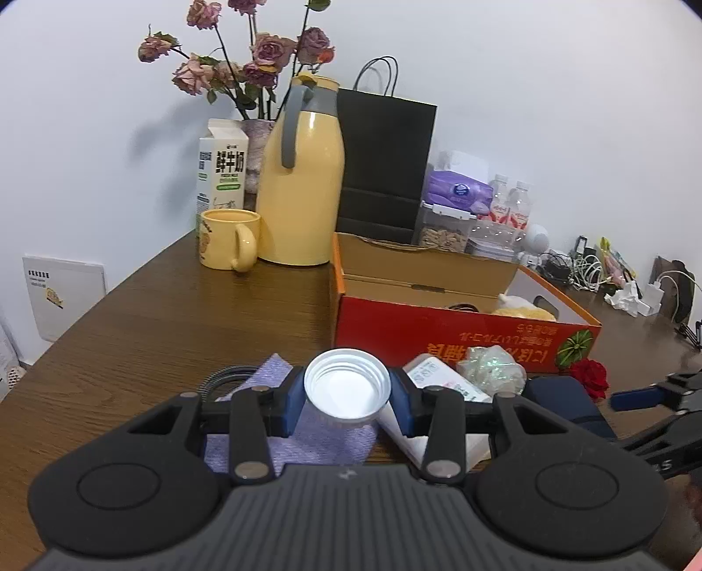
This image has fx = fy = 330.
Prompt: Order the spot at (238,243) and the spot at (266,455) by distance to the camera: which is closest?
Response: the spot at (266,455)

Prompt: Find the depth of the spot at (364,258).
Response: 0.494 meters

Prompt: which one is more distant the spot at (237,249) or the spot at (191,403)
Response: the spot at (237,249)

